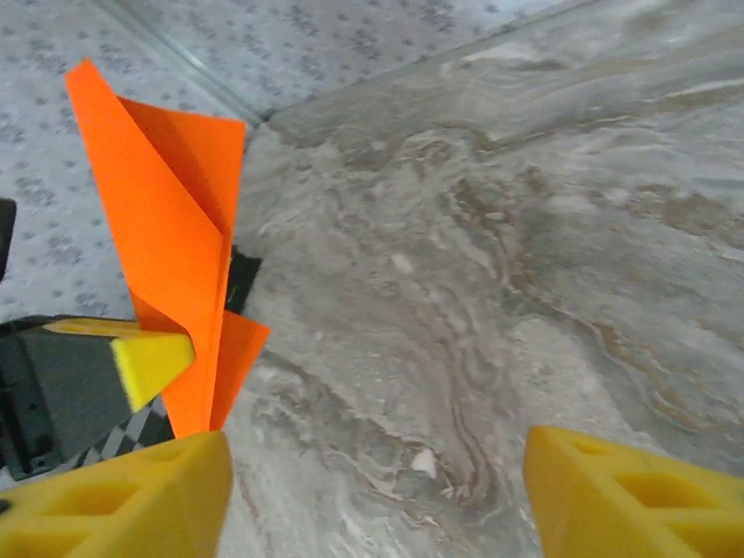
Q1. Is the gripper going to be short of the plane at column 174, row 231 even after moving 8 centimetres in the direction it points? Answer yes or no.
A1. yes

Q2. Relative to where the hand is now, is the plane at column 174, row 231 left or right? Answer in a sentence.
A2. Horizontally, the plane at column 174, row 231 is offset from the gripper to the left.

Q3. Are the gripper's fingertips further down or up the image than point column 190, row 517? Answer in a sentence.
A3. In the image, the gripper's fingertips appear further up.

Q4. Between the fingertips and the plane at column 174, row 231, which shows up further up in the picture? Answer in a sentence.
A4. The plane at column 174, row 231 is further up in the picture.

